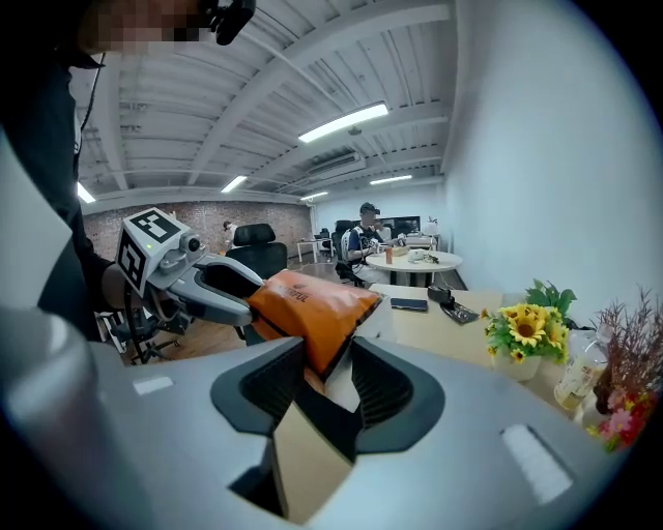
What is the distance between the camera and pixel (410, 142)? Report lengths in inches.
about 113.5 in
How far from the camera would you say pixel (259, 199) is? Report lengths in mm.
about 4726 mm
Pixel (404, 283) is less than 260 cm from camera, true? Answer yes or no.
yes
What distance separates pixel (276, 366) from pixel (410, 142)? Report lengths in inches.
about 174.7 in
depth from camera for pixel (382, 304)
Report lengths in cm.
about 11.4 cm
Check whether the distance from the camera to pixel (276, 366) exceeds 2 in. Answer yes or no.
yes
